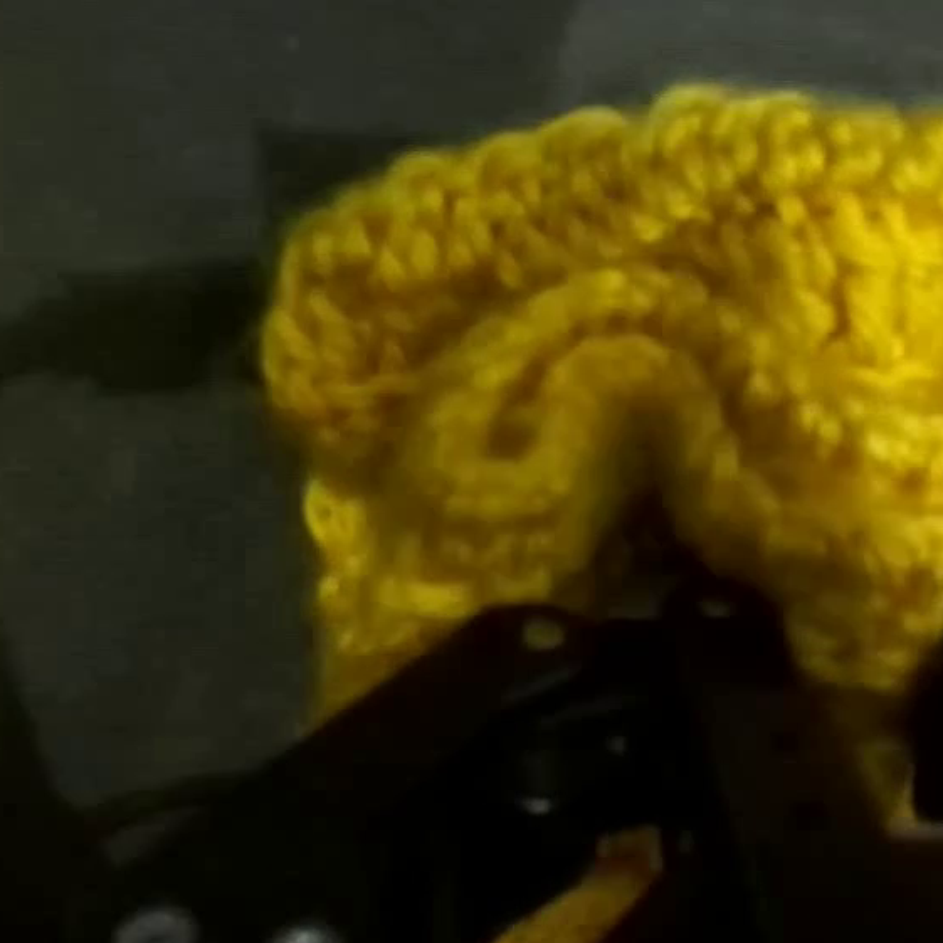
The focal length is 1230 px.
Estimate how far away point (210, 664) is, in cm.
17.7
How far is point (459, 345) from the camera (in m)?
0.13
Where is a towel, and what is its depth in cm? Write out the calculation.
Pixel: (770, 244)
Opposite edges: (767, 93), (788, 637)
Size in pixels = sqrt((788 - 767)**2 + (637 - 93)**2) = 544 px
Physical size ~ 5.8 cm
Depth = focal length * physical size / size in pixels = 1230 * 5.8 / 544 = 13.1 cm
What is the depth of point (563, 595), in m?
0.13
